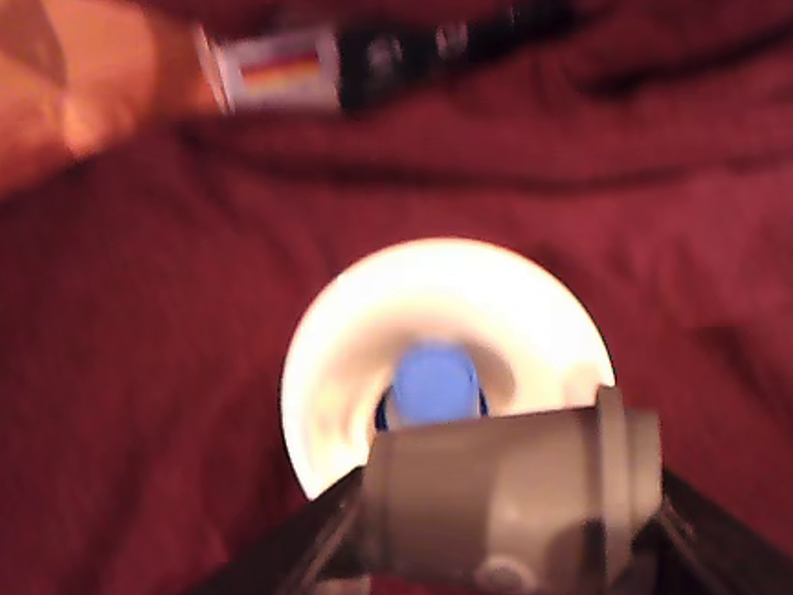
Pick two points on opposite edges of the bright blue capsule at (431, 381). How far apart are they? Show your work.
Physical size ~ 2.4 cm
Opposite edges: (392, 387), (476, 376)
Size in pixels = sqrt((476 - 392)**2 + (387 - 376)**2) = 85 px
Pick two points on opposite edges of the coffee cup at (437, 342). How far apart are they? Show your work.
Physical size ~ 7.9 cm
Opposite edges: (281, 395), (574, 297)
Size in pixels = sqrt((574 - 281)**2 + (395 - 297)**2) = 309 px
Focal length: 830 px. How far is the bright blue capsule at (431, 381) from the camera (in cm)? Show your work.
Distance = focal length * physical size / size in pixels = 830 * 2.4 / 85 = 23.4 cm
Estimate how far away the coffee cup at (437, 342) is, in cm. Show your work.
Distance = focal length * physical size / size in pixels = 830 * 7.9 / 309 = 21.2 cm
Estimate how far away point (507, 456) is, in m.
0.119
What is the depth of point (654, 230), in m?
0.313
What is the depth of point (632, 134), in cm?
32.3
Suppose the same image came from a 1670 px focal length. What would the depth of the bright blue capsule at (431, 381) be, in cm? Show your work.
Distance = focal length * physical size / size in pixels = 1670 * 2.4 / 85 = 47.2 cm
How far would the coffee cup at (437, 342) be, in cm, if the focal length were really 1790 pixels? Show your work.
Distance = focal length * physical size / size in pixels = 1790 * 7.9 / 309 = 45.8 cm
